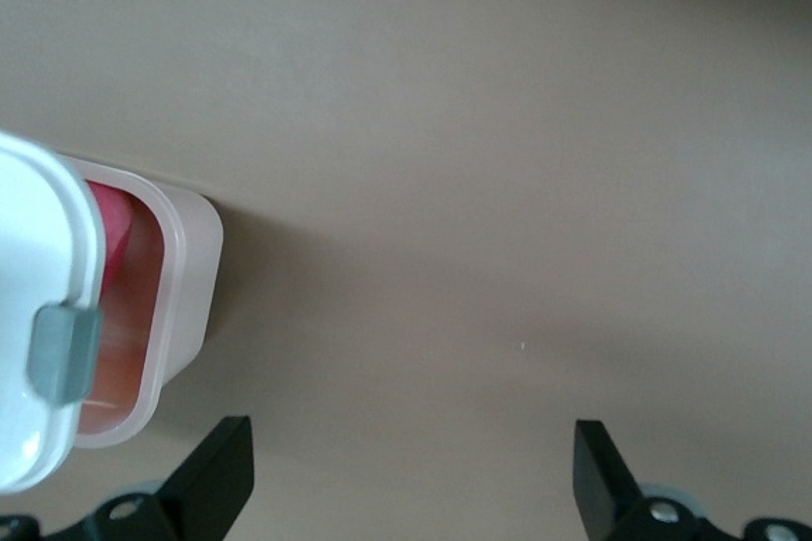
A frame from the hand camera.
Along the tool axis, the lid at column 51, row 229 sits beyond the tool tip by 18.3 centimetres.
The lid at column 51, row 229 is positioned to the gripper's left.
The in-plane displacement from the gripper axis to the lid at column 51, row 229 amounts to 24.0 centimetres left and 4.3 centimetres up.
